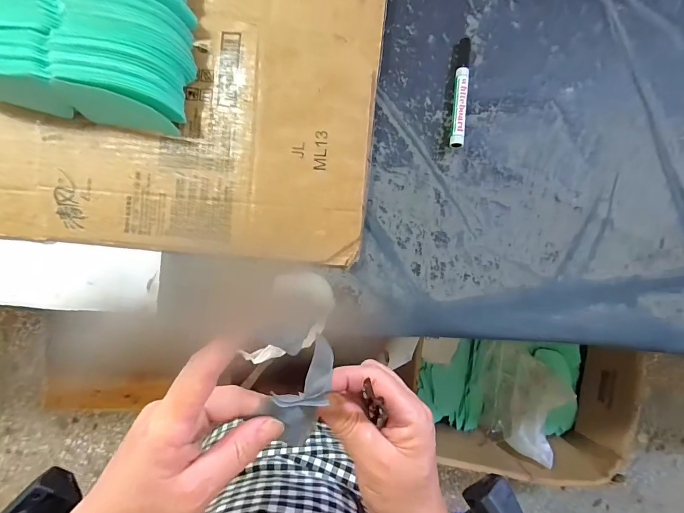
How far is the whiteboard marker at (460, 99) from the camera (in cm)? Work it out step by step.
Opposite edges: (464, 37), (456, 147)
True size across the view: about 14.2 cm
Size in the image = sqrt((464 - 456)^2 + (147 - 37)^2) = 110 px
Focal length: about 360 px
Distance = focal length * true size / size in the image = 360 * 14.2 / 110 = 46.5 cm
